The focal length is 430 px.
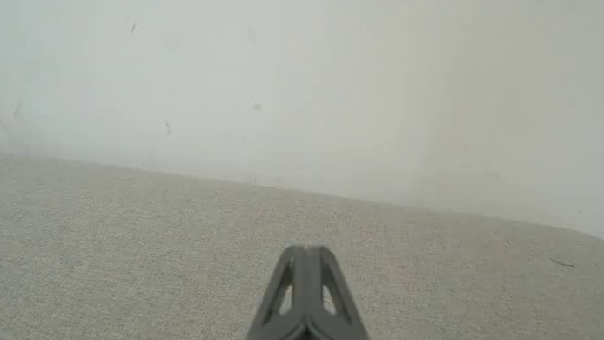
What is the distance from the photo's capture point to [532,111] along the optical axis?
19.56 inches

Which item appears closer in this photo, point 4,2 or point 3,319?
point 3,319

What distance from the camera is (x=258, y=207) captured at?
419 mm

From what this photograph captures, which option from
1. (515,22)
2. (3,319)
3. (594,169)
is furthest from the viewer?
(594,169)

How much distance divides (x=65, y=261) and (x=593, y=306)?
41.8cm

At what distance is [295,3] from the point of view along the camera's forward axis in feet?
1.593

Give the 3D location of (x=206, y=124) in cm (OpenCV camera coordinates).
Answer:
(-12.7, -6.0, 57.8)

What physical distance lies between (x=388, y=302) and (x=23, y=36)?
0.559 metres

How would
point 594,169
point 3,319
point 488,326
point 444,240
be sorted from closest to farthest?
point 3,319
point 488,326
point 444,240
point 594,169

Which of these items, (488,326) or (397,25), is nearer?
(488,326)

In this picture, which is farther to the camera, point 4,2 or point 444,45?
point 4,2

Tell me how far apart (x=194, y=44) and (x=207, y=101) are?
71 millimetres

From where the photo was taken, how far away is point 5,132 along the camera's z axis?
0.643 metres

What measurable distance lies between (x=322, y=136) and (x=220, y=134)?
0.138 metres

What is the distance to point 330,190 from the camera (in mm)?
594

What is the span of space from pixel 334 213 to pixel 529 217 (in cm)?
30.4

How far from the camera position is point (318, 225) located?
0.398 meters

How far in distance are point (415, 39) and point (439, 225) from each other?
20.6 cm

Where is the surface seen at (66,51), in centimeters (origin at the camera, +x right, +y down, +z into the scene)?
(-30.1, -15.1, 56.1)

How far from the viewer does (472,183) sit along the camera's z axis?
55.4 centimetres

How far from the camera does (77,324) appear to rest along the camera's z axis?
0.266 meters

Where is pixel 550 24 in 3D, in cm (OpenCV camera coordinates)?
(25.8, -15.1, 45.1)

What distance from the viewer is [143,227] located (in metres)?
0.366
